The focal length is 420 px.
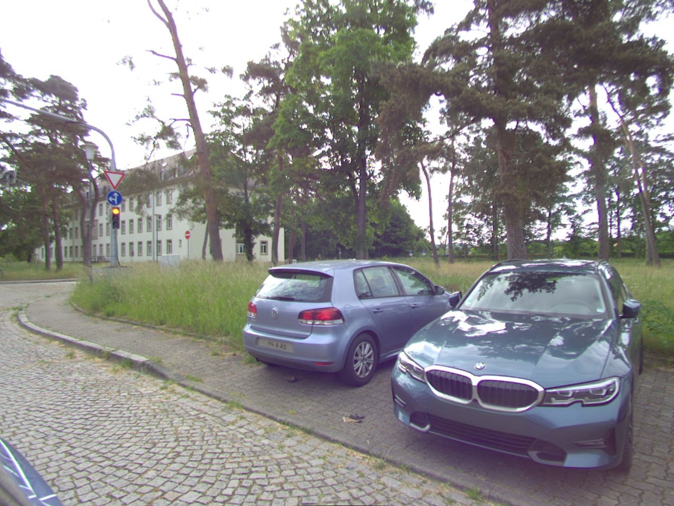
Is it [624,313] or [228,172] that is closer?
[624,313]

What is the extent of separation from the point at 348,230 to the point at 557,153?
17.3 metres

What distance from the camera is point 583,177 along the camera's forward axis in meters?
11.2

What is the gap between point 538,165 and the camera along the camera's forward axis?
341 inches

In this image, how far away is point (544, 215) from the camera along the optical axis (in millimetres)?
10814

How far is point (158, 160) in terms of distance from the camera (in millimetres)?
23913

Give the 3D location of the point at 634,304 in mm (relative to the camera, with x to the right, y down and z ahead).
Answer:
(2758, 463, 3830)

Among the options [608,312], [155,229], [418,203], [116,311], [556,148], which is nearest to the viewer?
[608,312]

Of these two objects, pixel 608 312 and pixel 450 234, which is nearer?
pixel 608 312

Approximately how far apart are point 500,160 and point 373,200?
12150mm

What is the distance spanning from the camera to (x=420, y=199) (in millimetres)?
22864

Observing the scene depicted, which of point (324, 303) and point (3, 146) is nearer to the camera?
point (324, 303)

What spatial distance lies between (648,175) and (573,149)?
136 ft

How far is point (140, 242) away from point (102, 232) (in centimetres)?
1391

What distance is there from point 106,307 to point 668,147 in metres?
52.5

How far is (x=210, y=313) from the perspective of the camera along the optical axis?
8.40 metres

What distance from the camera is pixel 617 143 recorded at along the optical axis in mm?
10317

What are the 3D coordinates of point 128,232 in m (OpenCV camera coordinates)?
(-33.06, -3.10, 67.54)

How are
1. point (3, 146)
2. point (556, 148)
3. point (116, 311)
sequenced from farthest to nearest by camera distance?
point (3, 146) > point (116, 311) > point (556, 148)

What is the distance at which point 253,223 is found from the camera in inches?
1191

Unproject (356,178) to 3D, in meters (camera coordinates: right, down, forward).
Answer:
(1.23, -4.67, 26.87)

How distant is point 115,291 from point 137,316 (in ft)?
9.65

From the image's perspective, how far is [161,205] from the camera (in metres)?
60.9
